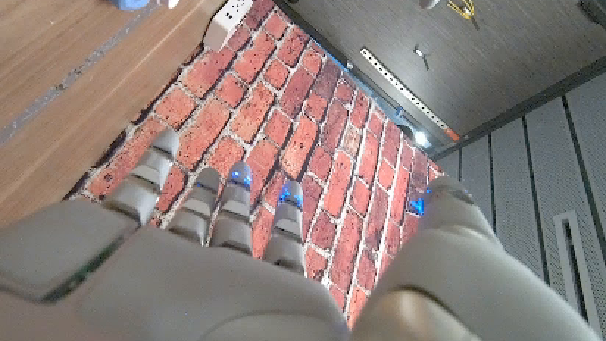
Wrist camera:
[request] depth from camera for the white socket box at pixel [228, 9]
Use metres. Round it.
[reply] 0.72 metres
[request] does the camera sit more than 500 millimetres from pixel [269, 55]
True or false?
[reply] true
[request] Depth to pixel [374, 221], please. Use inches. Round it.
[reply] 34 inches
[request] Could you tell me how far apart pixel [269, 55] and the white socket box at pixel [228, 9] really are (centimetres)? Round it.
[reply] 18 centimetres
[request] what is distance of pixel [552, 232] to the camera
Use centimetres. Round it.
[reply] 153 centimetres
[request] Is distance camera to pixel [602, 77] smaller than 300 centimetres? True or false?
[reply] true
